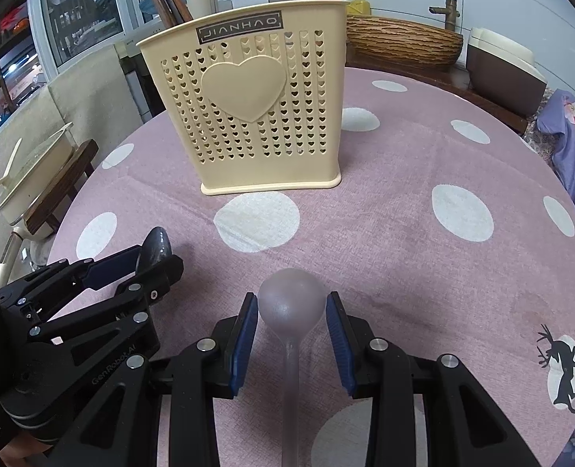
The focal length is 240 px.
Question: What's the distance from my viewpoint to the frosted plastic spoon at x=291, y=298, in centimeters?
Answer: around 12.5 centimeters

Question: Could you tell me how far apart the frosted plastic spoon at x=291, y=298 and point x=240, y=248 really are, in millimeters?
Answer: around 70 millimeters

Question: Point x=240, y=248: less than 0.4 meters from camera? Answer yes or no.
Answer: yes

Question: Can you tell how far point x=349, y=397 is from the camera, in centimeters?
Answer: around 10.9 centimeters

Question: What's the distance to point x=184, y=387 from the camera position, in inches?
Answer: around 2.2 inches

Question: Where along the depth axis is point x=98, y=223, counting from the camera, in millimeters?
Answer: around 224 millimeters

